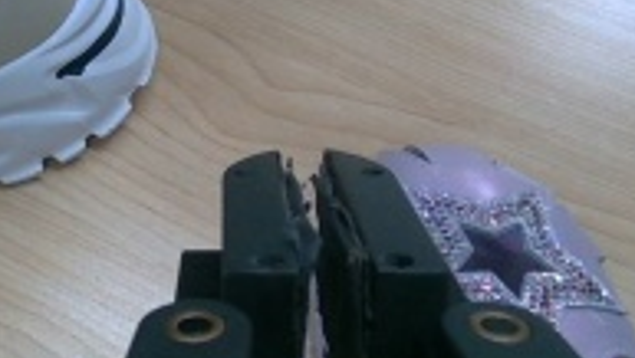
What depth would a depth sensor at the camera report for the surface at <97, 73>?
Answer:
20.0 cm.
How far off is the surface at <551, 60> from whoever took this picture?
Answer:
25.3 cm.
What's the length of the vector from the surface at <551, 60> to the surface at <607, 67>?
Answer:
1.9 cm.
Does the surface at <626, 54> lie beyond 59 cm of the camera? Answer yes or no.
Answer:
No.
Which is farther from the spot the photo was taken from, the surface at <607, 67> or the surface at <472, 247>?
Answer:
The surface at <607, 67>.
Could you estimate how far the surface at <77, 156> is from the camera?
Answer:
20.8 cm.
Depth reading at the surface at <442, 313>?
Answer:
7.8 cm.
